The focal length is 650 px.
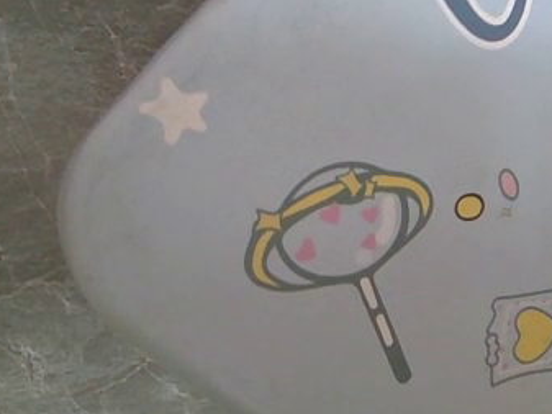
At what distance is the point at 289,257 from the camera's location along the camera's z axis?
0.212 feet

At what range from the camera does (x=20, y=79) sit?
5.00 inches

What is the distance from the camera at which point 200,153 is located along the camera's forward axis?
6.1cm

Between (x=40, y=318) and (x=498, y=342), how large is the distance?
3.56 inches

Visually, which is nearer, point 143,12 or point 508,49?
point 508,49

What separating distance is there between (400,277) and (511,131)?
0.87 inches

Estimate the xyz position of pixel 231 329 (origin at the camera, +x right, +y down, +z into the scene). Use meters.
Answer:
(-0.004, 0.012, 0.063)

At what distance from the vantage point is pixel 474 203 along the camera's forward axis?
73mm

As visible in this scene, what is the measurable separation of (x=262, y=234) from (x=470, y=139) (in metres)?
0.027

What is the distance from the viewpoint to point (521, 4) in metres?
0.075

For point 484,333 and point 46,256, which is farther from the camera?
point 46,256

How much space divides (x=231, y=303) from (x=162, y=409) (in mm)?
83

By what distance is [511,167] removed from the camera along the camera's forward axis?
0.244ft

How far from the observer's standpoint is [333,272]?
0.066m

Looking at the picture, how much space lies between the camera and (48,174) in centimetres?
12.8

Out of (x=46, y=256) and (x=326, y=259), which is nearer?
(x=326, y=259)

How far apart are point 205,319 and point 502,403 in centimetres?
3.9

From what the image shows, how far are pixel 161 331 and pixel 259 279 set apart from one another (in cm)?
1.1

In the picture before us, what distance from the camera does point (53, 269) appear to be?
12.8cm

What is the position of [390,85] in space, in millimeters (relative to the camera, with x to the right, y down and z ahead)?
(12, -13, 69)

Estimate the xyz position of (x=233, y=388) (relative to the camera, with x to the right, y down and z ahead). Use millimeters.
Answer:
(-4, 18, 63)
